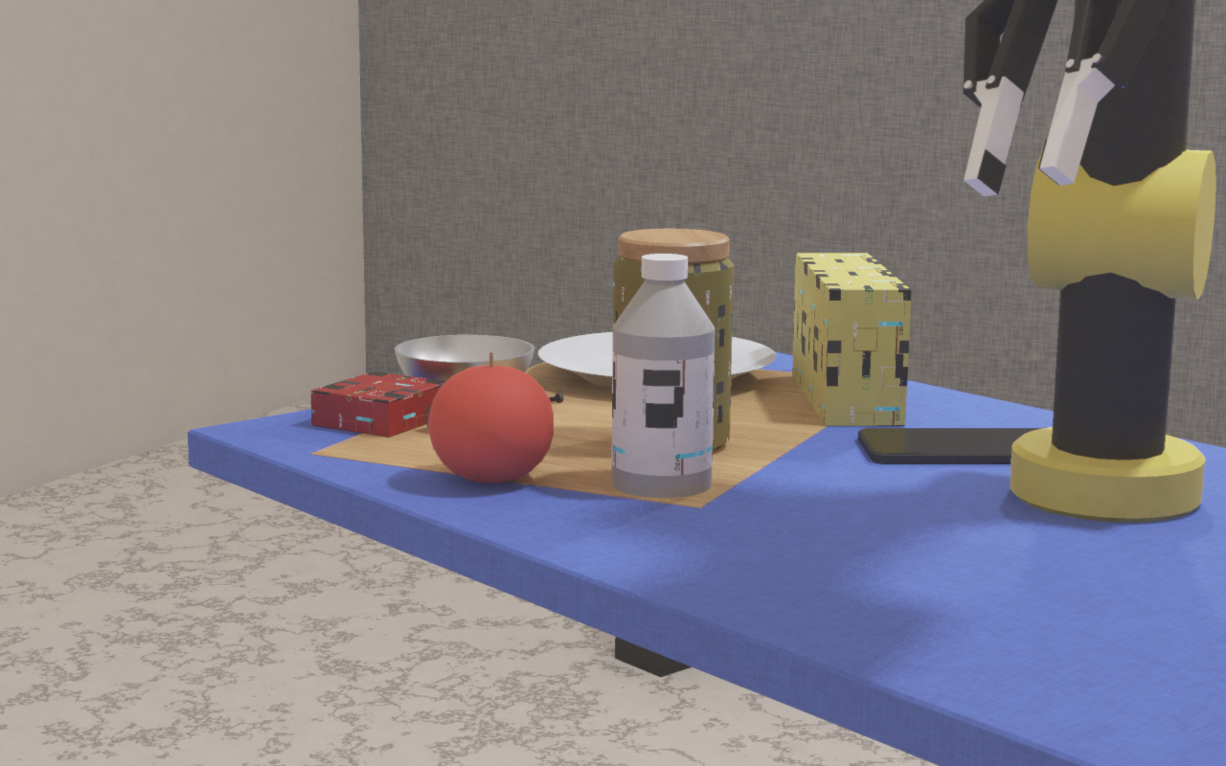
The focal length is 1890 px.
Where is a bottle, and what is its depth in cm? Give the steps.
Pixel: (663, 387)
Endpoints: (663, 254), (663, 497)
Size in the image = 497 - 254 = 243 px
True size ≈ 15.9 cm
Distance = focal length · true size / size in the image = 1890 · 15.9 / 243 = 123.7 cm
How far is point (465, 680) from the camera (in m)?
3.435
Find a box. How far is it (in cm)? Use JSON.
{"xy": [374, 403], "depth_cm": 138.8}
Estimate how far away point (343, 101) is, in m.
5.629
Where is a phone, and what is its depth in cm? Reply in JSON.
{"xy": [940, 445], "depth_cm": 134.6}
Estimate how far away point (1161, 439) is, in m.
1.216
